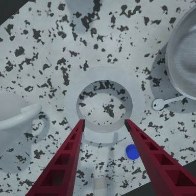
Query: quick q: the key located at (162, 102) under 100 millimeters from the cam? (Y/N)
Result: N
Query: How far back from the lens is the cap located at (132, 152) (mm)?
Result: 205 millimeters
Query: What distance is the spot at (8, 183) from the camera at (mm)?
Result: 231 millimeters
